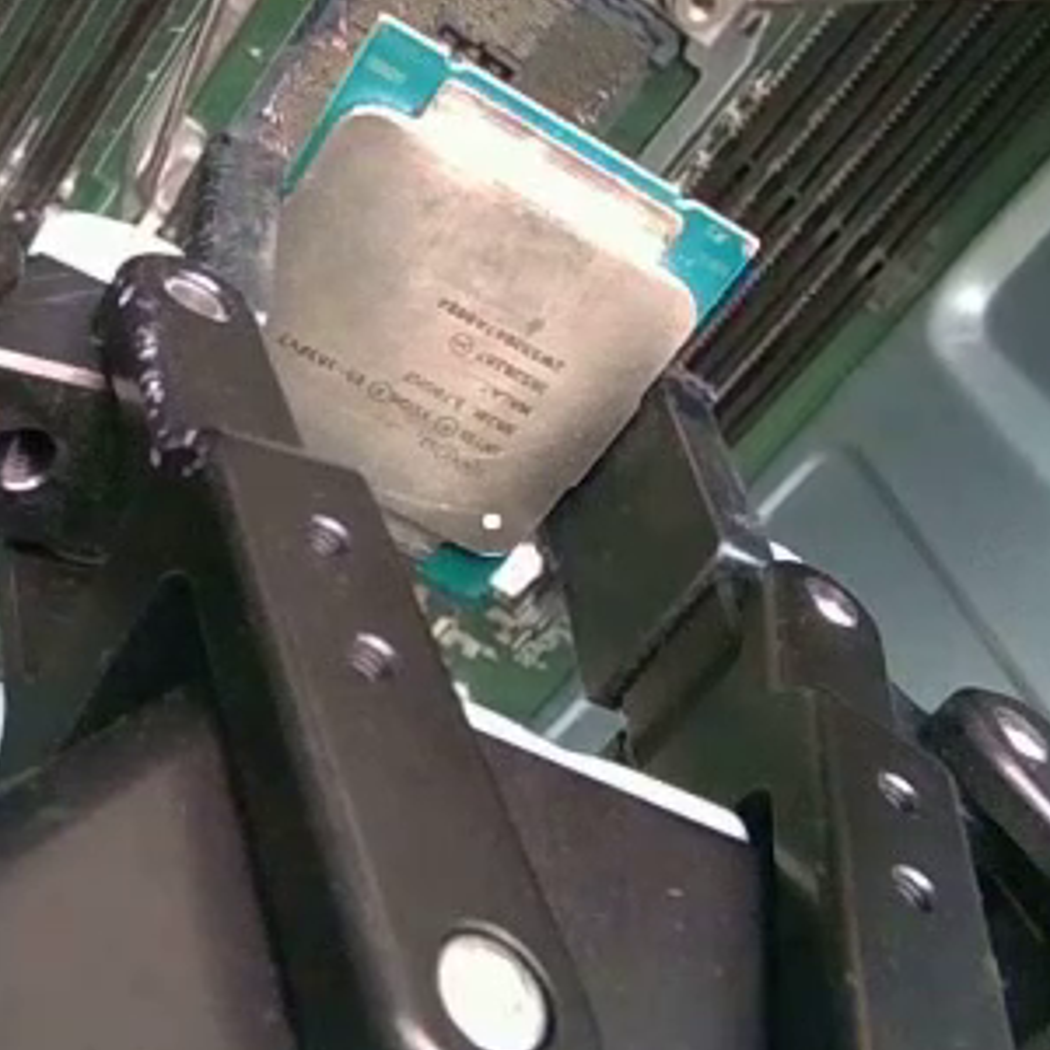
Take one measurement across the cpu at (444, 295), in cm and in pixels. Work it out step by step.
Actual size: about 4.3 cm
Endpoints: (286, 197), (634, 412)
Size in pixels = sqrt((634 - 286)^2 + (412 - 197)^2) = 409 px
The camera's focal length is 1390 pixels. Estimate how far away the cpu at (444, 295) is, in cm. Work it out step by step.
Depth = focal length * actual size / size in pixels = 1390 * 4.3 / 409 = 14.6 cm
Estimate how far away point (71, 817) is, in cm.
6.7
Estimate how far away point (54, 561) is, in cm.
10.8
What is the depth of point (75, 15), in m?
0.216
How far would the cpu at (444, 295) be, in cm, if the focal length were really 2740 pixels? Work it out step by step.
Depth = focal length * actual size / size in pixels = 2740 * 4.3 / 409 = 28.8 cm
